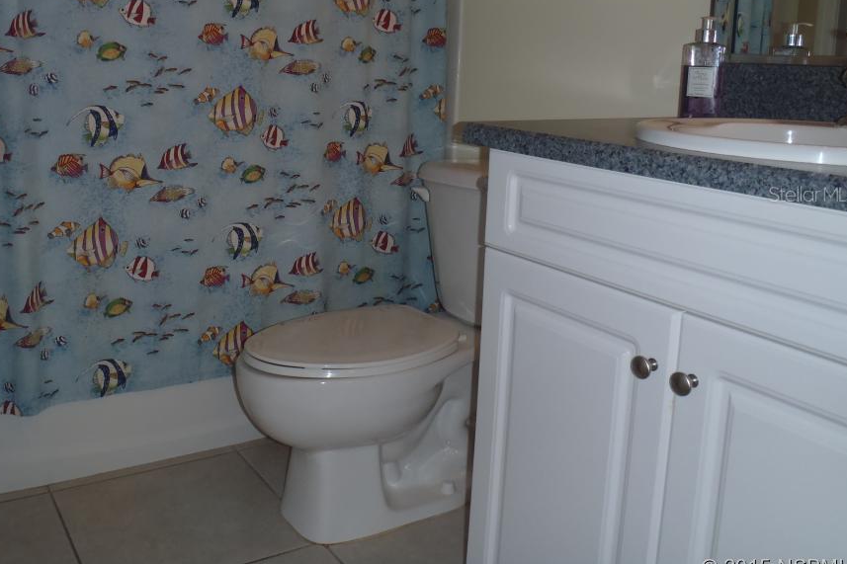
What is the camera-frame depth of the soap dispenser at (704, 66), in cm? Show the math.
Opposite edges: (706, 16), (698, 117)
Physical size across the view ~ 17.4 cm
Size in pixels = sqrt((706 - 698)**2 + (117 - 16)**2) = 101 px
Focal length ~ 820 px
Depth = focal length * physical size / size in pixels = 820 * 17.4 / 101 = 141.3 cm
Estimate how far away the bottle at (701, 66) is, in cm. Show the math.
Opposite edges: (706, 16), (698, 117)
Physical size across the view ~ 17.4 cm
Size in pixels = sqrt((706 - 698)**2 + (117 - 16)**2) = 101 px
Depth = focal length * physical size / size in pixels = 820 * 17.4 / 101 = 141.3 cm
